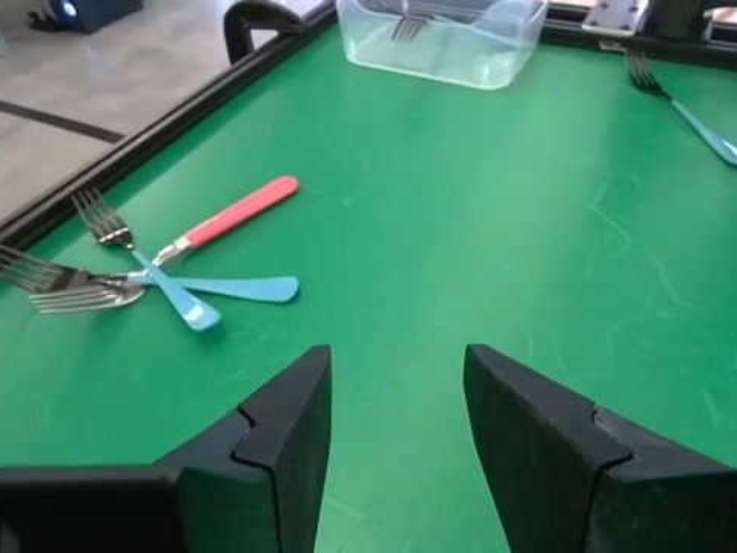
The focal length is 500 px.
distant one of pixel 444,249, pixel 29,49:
Pixel 29,49
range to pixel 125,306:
31.1 cm
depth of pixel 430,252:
33.3 cm
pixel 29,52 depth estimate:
282.0 cm
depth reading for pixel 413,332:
28.8 cm
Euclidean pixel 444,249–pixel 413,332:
7.2 cm
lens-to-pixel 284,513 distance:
6.4 cm
